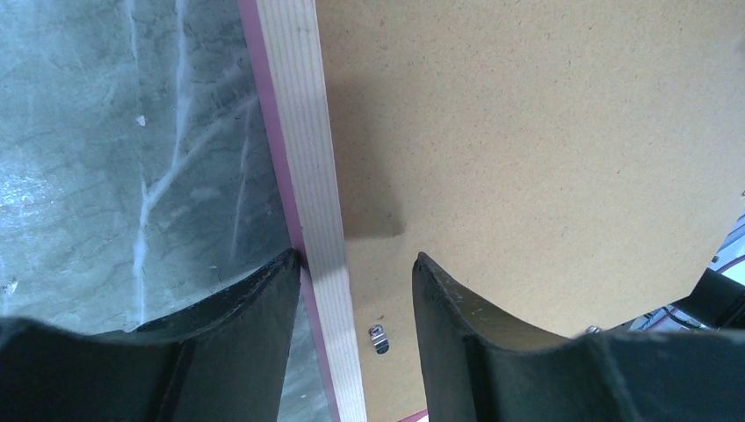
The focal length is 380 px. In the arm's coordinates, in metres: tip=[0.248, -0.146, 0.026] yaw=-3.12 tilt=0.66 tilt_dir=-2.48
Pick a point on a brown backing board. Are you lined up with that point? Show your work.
Brown backing board: at (538, 122)
Where the gripper would land if lowered straight down: (344, 246)
Gap right in the picture ≈ 0.089 m
Gap up in the picture ≈ 0.042 m
Picture right, in the arm's axes = (cos(yaw), sin(yaw)) = (cos(-3.12), sin(-3.12)) = (-1.000, -0.022)
Picture up, in the arm's axes = (-sin(yaw), cos(yaw)) = (0.022, -1.000)
Move = gap right * picture right + gap up * picture up = 0.089 * (-1.000, -0.022) + 0.042 * (0.022, -1.000) = (-0.088, -0.044) m
Goal = tip + move = (0.248, -0.146) + (-0.088, -0.044) = (0.160, -0.190) m
Distance to move = sqrt((-0.088)^2 + (-0.044)^2) = 0.098 m
Lined up (within 0.02 m)? 0.098 >= 0.02, so no
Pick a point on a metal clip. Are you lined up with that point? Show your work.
Metal clip: at (376, 331)
Where the gripper would land if lowered straight down: (344, 246)
Gap right in the picture ≈ 0.018 m
Gap up in the picture ≈ -0.060 m
Picture right, in the arm's axes = (cos(yaw), sin(yaw)) = (cos(-3.12), sin(-3.12)) = (-1.000, -0.022)
Picture up, in the arm's axes = (-sin(yaw), cos(yaw)) = (0.022, -1.000)
Move = gap right * picture right + gap up * picture up = 0.018 * (-1.000, -0.022) + (-0.060) * (0.022, -1.000) = (-0.019, 0.060) m
Goal = tip + move = (0.248, -0.146) + (-0.019, 0.060) = (0.229, -0.086) m
Distance to move = sqrt((-0.019)^2 + 0.060^2) = 0.063 m
Lined up (within 0.02 m)? 0.063 >= 0.02, so no
